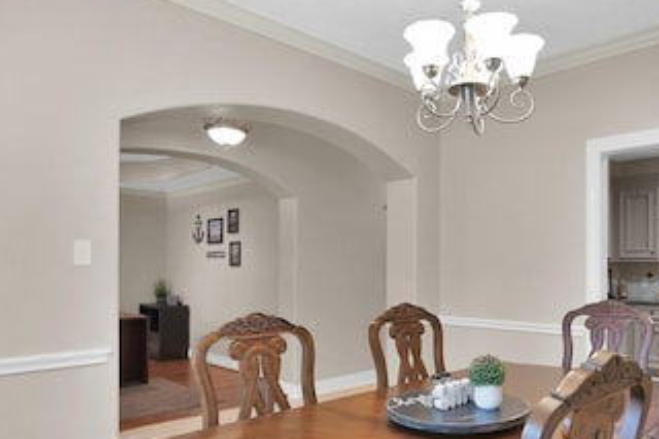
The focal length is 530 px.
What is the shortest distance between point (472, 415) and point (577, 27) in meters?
2.50

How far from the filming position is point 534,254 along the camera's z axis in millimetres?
3550

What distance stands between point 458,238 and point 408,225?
40 cm

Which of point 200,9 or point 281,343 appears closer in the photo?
point 281,343

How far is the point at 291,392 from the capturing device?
5.51 m

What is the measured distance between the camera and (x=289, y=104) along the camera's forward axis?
343 centimetres

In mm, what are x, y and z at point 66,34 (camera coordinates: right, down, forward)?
(-1132, -810, 2710)

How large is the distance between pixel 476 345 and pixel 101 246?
2.59m

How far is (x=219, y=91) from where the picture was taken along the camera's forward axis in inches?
123

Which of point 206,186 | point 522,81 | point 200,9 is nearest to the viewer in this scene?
point 522,81

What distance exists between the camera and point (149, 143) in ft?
16.0

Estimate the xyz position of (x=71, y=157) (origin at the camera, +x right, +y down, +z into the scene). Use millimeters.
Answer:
(-1127, -260, 2678)

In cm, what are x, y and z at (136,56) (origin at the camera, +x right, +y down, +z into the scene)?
(-90, -78, 289)

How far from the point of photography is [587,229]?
325 cm

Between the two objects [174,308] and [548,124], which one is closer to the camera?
[548,124]

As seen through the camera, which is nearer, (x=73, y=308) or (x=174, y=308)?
(x=73, y=308)

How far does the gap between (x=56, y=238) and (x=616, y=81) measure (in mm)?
3229

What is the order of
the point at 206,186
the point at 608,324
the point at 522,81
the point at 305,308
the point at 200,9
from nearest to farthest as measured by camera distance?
the point at 522,81 → the point at 608,324 → the point at 200,9 → the point at 305,308 → the point at 206,186

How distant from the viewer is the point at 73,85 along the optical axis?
2.70 meters

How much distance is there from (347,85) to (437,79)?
1804mm

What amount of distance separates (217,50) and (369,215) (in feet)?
10.9

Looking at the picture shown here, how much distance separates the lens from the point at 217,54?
10.3 ft

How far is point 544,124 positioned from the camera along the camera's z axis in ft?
11.8
